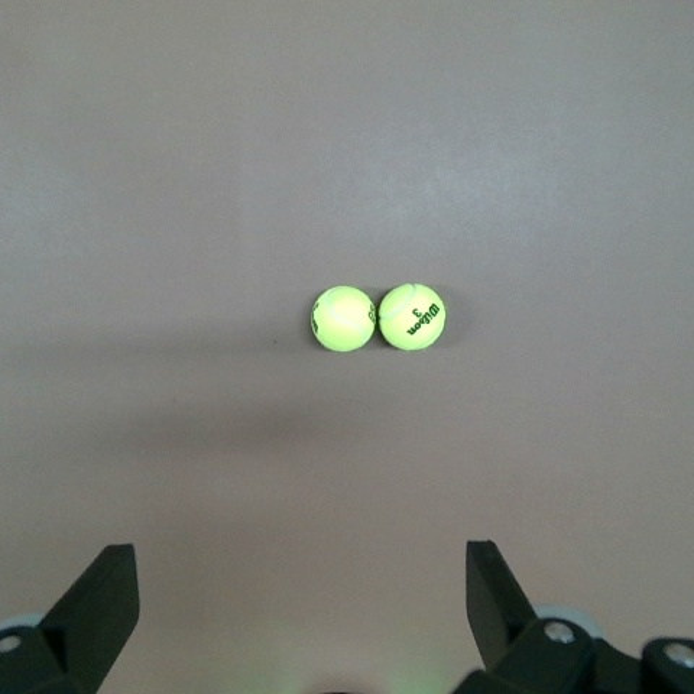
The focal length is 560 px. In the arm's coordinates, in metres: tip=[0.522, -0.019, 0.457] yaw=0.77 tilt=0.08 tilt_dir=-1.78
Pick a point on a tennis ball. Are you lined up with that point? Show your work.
Tennis ball: pixel (343, 317)
Spot straight below the gripper: (349, 344)
Error right in the image: about -0.006 m
Error up in the image: about 0.028 m
Image right, in the arm's axes = (cos(yaw), sin(yaw)) = (cos(0.77), sin(0.77)) = (0.718, 0.696)
Image up, in the arm's axes = (-sin(yaw), cos(yaw)) = (-0.696, 0.718)
Move = error right * image right + error up * image up = -0.006 * (0.718, 0.696) + 0.028 * (-0.696, 0.718) = (-0.024, 0.016) m
New position = tip + move = (0.522, -0.019) + (-0.024, 0.016) = (0.498, -0.003) m
Distance to move = sqrt((-0.024)^2 + 0.016^2) = 0.029 m
Lined up (within 0.02 m)? 0.029 >= 0.02, so no
